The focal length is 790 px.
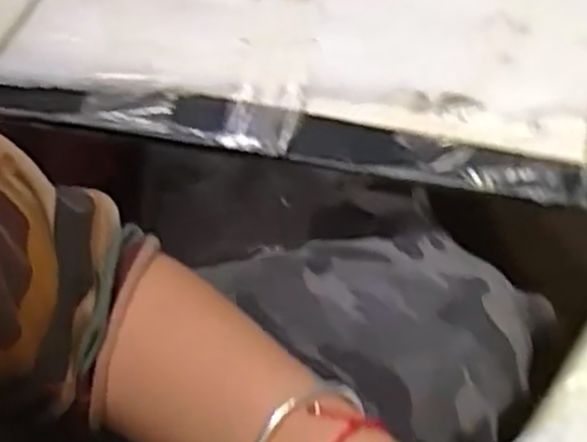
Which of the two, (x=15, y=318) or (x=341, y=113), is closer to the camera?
(x=15, y=318)

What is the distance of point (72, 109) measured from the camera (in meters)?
0.409

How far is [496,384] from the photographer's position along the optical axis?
1.277 feet

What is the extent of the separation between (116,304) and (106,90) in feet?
0.418

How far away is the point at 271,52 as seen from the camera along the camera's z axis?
424 mm

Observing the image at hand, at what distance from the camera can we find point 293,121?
412 millimetres

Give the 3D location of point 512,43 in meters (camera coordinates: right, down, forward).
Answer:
(0.120, -0.098, 0.432)

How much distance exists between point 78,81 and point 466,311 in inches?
9.06

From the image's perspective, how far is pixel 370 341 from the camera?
14.94 inches

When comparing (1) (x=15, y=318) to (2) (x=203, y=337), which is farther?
(2) (x=203, y=337)

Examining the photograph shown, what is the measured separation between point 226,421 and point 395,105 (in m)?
0.189

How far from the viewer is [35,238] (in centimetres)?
32.0

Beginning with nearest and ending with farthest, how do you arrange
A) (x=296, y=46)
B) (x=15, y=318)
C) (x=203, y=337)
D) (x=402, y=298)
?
(x=15, y=318) < (x=203, y=337) < (x=402, y=298) < (x=296, y=46)

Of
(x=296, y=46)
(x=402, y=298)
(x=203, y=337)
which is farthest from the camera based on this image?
(x=296, y=46)

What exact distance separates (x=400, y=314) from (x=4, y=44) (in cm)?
24.9

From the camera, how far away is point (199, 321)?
344mm

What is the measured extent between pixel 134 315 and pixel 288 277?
99 mm

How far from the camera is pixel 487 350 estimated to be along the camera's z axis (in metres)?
0.383

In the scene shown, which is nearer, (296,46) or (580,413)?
(580,413)

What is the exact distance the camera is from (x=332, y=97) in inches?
16.42

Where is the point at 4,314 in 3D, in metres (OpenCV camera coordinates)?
(-0.109, 0.035, 0.295)

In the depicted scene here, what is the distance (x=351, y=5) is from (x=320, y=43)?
3.0 centimetres

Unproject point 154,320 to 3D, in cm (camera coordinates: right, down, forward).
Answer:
(-6.0, 4.3, 33.9)
